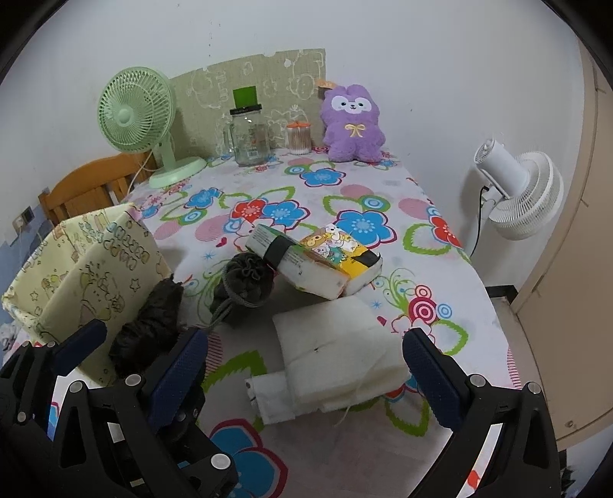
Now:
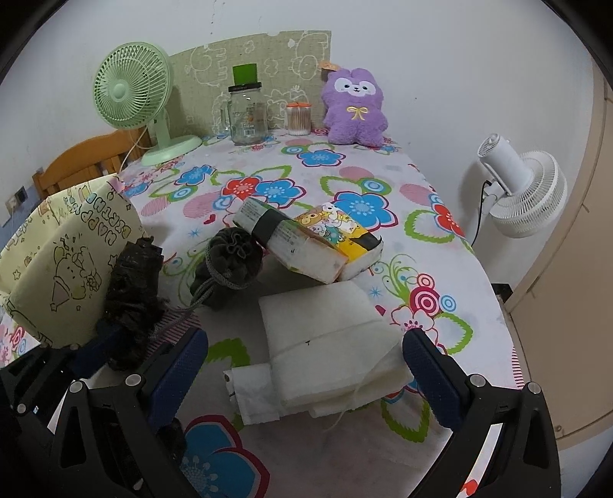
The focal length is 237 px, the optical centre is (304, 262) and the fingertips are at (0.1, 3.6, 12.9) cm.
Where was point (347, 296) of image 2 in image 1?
[350, 309]
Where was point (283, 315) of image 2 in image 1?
[294, 328]
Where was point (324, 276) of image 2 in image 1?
[329, 294]
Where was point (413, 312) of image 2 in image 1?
[412, 321]
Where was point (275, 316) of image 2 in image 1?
[287, 330]
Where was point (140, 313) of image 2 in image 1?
[159, 331]
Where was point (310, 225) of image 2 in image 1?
[315, 247]
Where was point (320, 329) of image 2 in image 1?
[327, 338]
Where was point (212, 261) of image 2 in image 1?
[229, 284]
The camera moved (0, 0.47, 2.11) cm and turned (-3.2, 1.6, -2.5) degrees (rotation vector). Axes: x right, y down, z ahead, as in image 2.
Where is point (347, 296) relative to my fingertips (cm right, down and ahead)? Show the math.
Match in image 1: (350, 309)
Lens distortion: small
Corrected for the turn = (350, 309) rotated by (3.2, -1.6, 2.5) degrees = (341, 297)
Shift in x = 341 − 347 = -6 px, too small to triangulate
Estimated depth ≈ 14.7 cm
Right of the camera = (x − centre x) × depth ÷ focal length = (347 − 304) × 14.7 ÷ 237 = 2.7 cm
Down from the camera = (y − centre y) × depth ÷ focal length = (296 − 262) × 14.7 ÷ 237 = 2.1 cm
From the fingertips = (right, down, depth) − fingertips = (2.7, 2.1, 14.7) − (0.1, 3.6, 12.9) = (2.6, -1.5, 1.8) cm
Would the fingertips close on that exact spot? no
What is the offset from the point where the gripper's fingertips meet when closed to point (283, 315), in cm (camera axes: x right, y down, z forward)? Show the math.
Match in image 1: (294, 328)
Lens distortion: small
Corrected for the turn = (294, 328) rotated by (3.2, -1.6, 2.5) degrees = (285, 313)
Shift in x = 285 − 283 = 2 px, too small to triangulate
Estimated depth ≈ 13.6 cm
Right of the camera = (x − centre x) × depth ÷ focal length = (283 − 304) × 13.6 ÷ 237 = -1.2 cm
Down from the camera = (y − centre y) × depth ÷ focal length = (315 − 262) × 13.6 ÷ 237 = 3.0 cm
From the fingertips = (right, down, depth) − fingertips = (-1.2, 3.0, 13.6) − (0.1, 3.6, 12.9) = (-1.3, -0.6, 0.7) cm
Would the fingertips close on that exact spot? maybe
